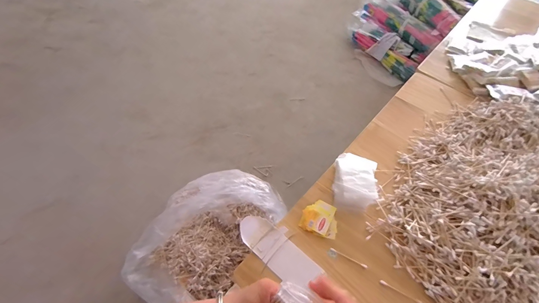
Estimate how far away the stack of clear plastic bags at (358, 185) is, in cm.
54.7
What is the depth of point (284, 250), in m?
0.482
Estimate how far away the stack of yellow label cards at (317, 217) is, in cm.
51.7
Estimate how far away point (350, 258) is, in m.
0.476
